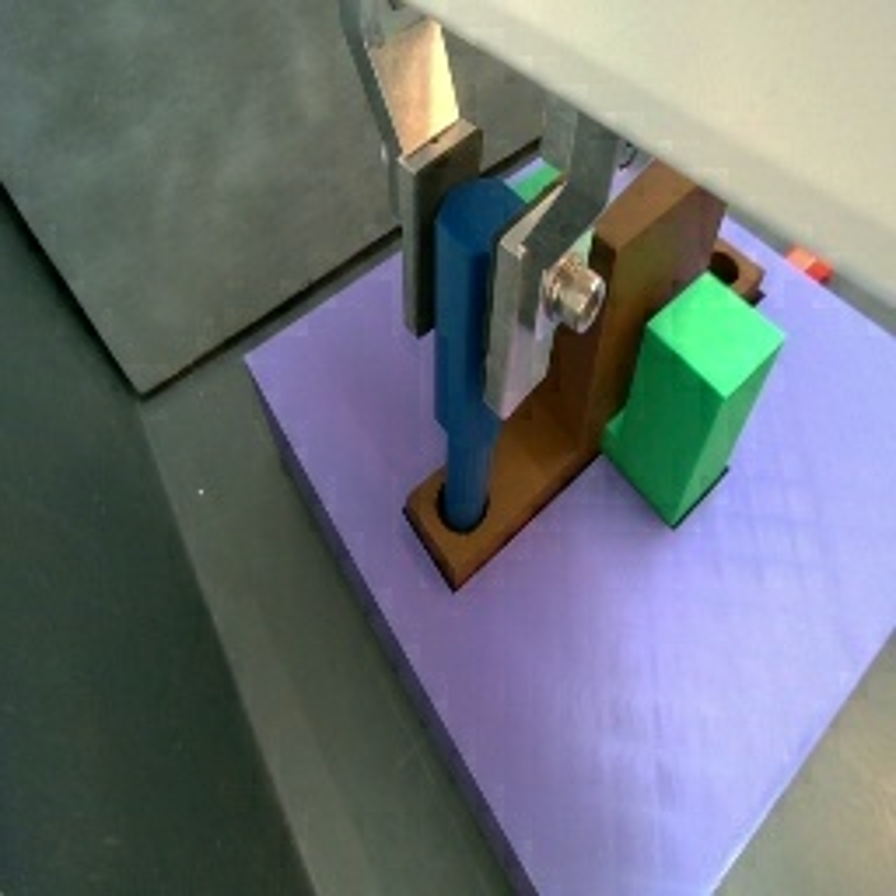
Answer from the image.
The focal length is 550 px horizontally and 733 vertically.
The lavender board lies at roughly 173 millimetres from the camera.
For the green block at pixel (705, 362), the width is 38 millimetres.
In camera coordinates, the green block at pixel (705, 362) has a depth of 165 millimetres.
Taking depth into account, the green block at pixel (705, 362) and the lavender board at pixel (621, 701) are 84 millimetres apart.
